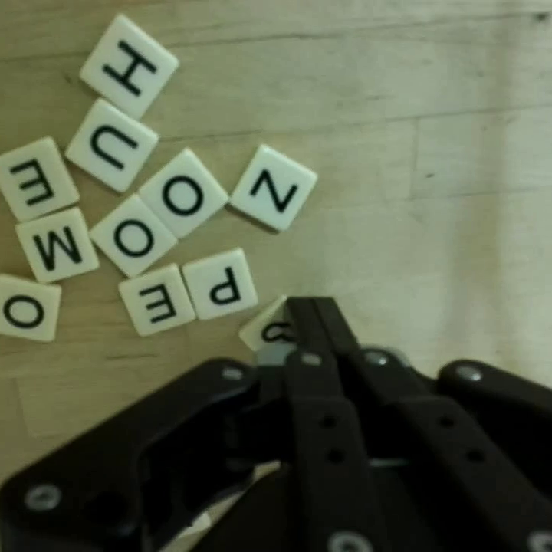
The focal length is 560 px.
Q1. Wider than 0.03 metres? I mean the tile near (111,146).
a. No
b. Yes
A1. a

